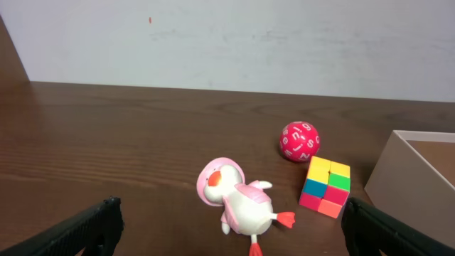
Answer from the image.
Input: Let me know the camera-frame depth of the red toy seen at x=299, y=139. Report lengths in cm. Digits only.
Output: 34.5
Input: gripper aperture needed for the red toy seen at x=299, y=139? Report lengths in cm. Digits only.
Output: 5.8
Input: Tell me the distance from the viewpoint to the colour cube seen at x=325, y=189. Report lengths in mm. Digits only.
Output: 273
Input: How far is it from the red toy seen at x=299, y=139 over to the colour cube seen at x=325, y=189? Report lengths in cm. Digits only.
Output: 9.1
